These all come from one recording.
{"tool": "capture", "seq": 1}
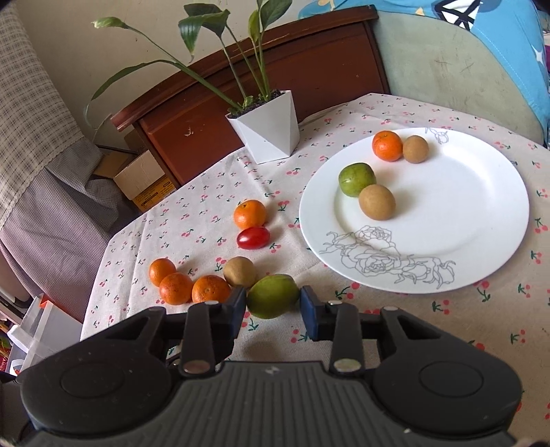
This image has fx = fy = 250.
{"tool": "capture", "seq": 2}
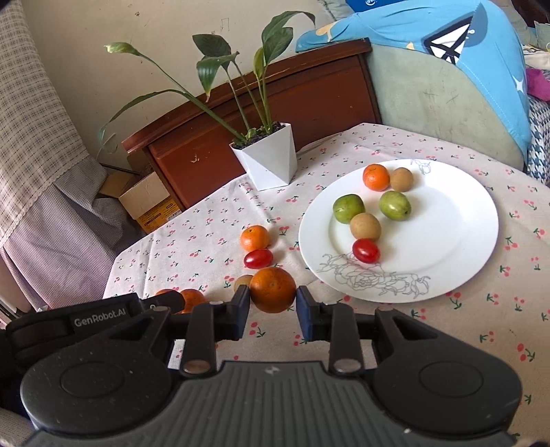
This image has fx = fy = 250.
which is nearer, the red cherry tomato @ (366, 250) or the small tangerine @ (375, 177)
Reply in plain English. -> The red cherry tomato is nearer.
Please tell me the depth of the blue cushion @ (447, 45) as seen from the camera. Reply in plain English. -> 0.223m, roughly.
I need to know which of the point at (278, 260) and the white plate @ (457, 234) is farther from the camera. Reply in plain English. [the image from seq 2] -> The point at (278, 260) is the more distant one.
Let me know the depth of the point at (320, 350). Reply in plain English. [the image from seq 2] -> 0.171m or so.
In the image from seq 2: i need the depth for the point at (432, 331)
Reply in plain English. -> That's 0.065m.
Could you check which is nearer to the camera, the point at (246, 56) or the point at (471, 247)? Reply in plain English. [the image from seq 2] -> That would be the point at (471, 247).
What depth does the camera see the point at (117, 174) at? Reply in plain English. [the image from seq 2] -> Roughly 0.683m.
